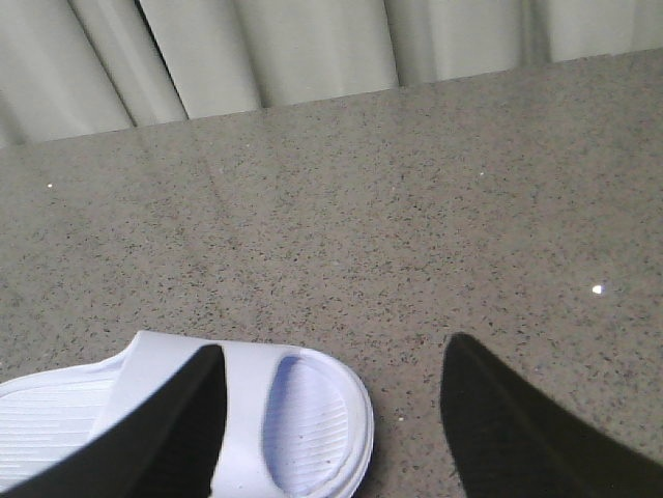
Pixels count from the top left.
What depth does the camera see pixel (480, 399) at? -> 9.1 cm
How far off is pixel (424, 296) from whoever took this picture? -> 32.9 cm
Does pixel (627, 360) lie beyond 60 cm of the camera? -> no
How far off is pixel (374, 406) from whoever took this picture? -> 27.5 cm
Can you measure pixel (374, 406) to pixel (424, 296)? -> 8.4 cm
